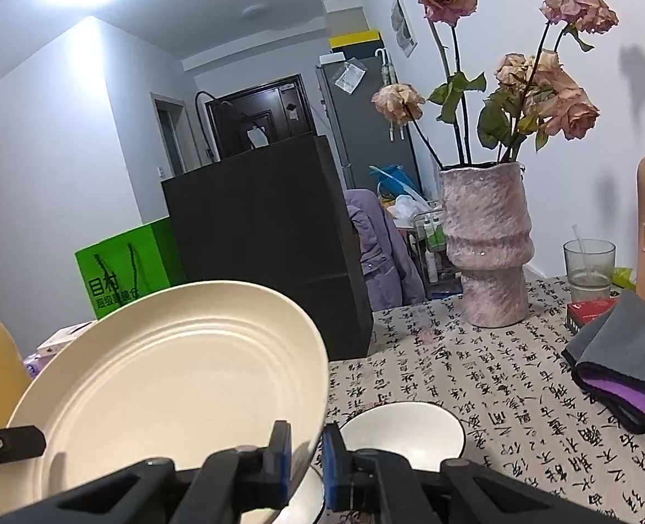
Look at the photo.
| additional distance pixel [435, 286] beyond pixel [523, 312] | 160.7 centimetres. |
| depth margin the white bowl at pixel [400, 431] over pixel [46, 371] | 16.1 centimetres. |
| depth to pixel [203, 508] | 6.0 centimetres. |
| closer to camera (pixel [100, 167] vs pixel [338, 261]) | Pixel [338, 261]. |
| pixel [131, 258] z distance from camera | 63.0 centimetres. |
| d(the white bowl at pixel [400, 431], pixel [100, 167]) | 305.9 centimetres. |
